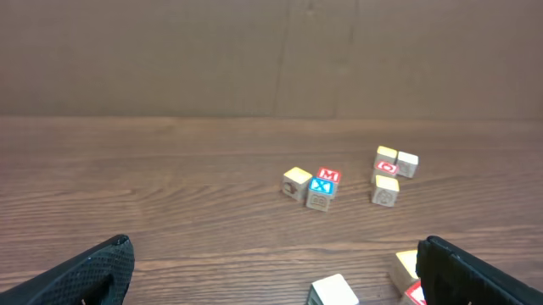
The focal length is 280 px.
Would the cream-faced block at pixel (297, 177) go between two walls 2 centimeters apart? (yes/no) No.
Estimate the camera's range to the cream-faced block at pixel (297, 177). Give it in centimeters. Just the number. 38.2
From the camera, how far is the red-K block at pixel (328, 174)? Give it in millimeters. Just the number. 396
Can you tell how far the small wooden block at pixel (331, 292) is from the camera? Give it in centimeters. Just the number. 23.5
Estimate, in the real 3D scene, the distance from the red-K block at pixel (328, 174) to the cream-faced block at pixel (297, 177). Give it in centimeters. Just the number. 4.8
